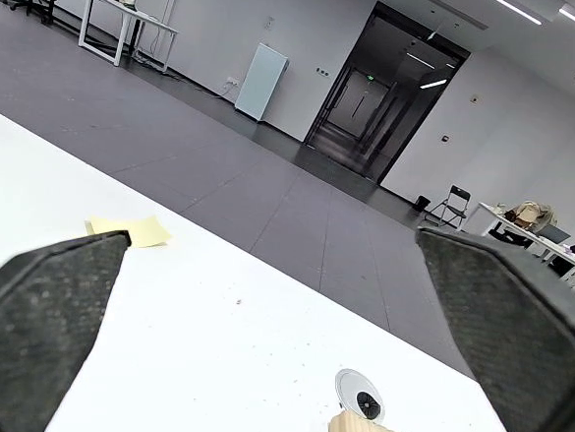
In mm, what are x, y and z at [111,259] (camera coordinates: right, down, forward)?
(-51, 13, 88)

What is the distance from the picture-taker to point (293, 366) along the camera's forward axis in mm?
309

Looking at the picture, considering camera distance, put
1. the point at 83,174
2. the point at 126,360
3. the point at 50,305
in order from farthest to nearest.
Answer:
the point at 83,174, the point at 126,360, the point at 50,305

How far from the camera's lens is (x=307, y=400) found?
28.1 centimetres

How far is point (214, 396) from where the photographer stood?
0.24 metres

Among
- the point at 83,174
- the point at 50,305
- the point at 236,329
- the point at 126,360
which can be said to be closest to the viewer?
the point at 50,305

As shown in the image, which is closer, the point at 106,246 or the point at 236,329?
the point at 106,246

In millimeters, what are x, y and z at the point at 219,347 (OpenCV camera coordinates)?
(-67, 129, 288)

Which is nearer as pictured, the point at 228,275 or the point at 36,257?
the point at 36,257

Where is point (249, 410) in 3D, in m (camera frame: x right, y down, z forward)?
(-0.033, 0.166, 0.247)

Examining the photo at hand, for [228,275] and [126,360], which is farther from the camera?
[228,275]

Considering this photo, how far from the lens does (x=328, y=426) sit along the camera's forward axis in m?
0.26

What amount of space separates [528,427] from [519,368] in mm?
12

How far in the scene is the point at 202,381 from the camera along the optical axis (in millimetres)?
251

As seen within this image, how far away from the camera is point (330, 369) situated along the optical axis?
328mm

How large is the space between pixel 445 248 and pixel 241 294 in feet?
1.04

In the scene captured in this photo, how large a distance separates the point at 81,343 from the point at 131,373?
193 mm

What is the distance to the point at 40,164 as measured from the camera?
0.41 m

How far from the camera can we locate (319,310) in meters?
0.41

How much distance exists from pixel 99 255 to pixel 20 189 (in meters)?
0.38

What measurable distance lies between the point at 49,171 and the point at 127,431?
36.1 cm

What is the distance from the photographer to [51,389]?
0.07 metres

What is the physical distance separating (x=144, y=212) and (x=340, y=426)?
0.35m
